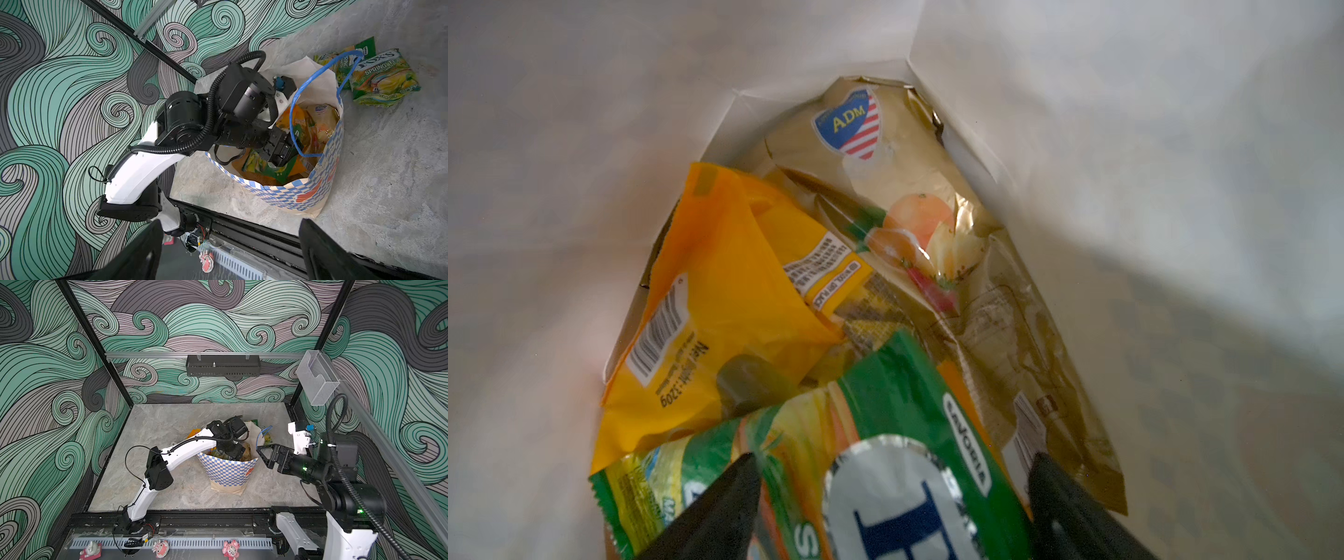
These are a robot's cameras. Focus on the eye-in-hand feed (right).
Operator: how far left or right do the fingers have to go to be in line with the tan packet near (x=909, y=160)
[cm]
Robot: Just about 1.1 centimetres to the right.
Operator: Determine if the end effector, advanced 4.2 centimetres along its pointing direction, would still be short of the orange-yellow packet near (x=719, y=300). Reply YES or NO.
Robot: NO
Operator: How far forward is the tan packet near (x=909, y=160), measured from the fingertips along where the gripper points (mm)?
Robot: About 92 millimetres.
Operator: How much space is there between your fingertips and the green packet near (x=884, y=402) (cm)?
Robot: About 3.4 centimetres from the green packet near (x=884, y=402).
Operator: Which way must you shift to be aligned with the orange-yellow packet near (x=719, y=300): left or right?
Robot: Confirmed: left.
